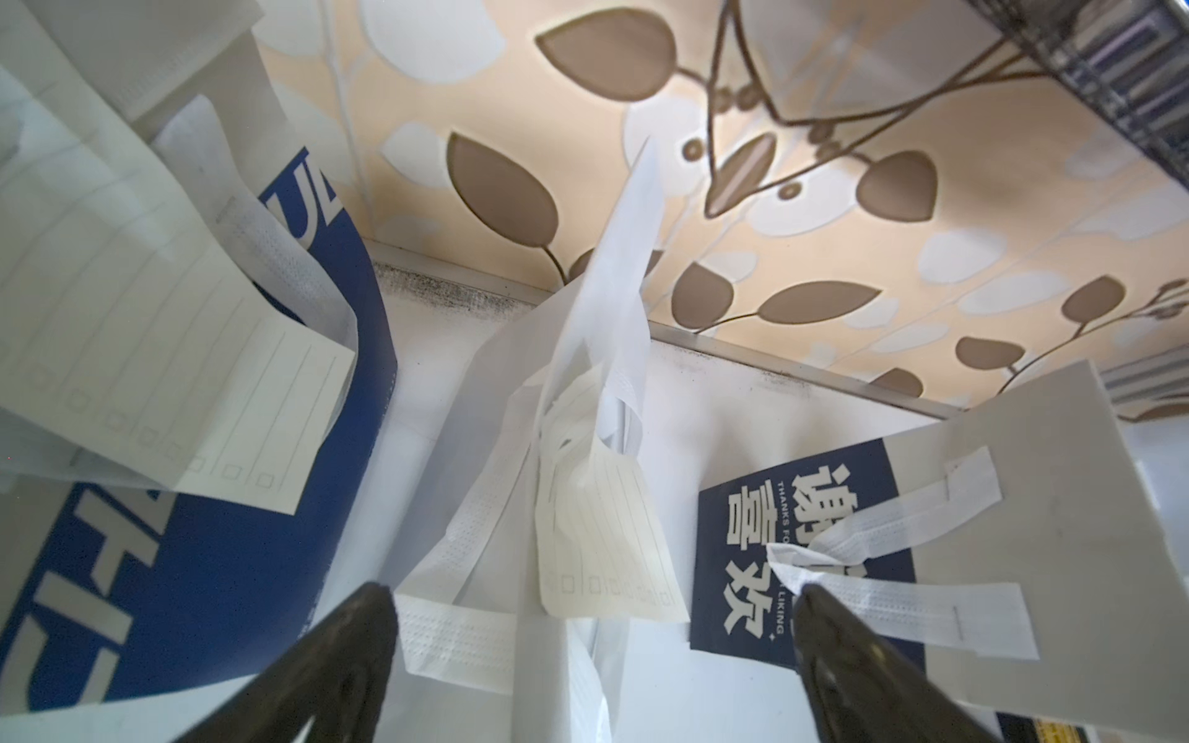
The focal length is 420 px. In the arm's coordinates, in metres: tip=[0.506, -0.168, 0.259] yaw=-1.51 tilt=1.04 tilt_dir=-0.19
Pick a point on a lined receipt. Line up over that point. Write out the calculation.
Lined receipt: pixel (155, 362)
Spot straight below the gripper: (555, 609)
Error right in the image ≈ -0.120 m
Error up in the image ≈ 0.059 m
Image right, in the arm's axes = (cos(yaw), sin(yaw)) = (cos(-1.51), sin(-1.51)) = (0.061, -0.998)
Image up, in the arm's axes = (-sin(yaw), cos(yaw)) = (0.998, 0.061)
Move = error right × image right + error up × image up = -0.120 × (0.061, -0.998) + 0.059 × (0.998, 0.061) = (0.052, 0.123) m
New position = tip + move = (0.506, -0.168) + (0.052, 0.123) = (0.558, -0.045) m
Distance to move = √(0.052² + 0.123²) = 0.134 m
Lined up before the move (within 0.02 m)? 0.134 ≥ 0.02, so no
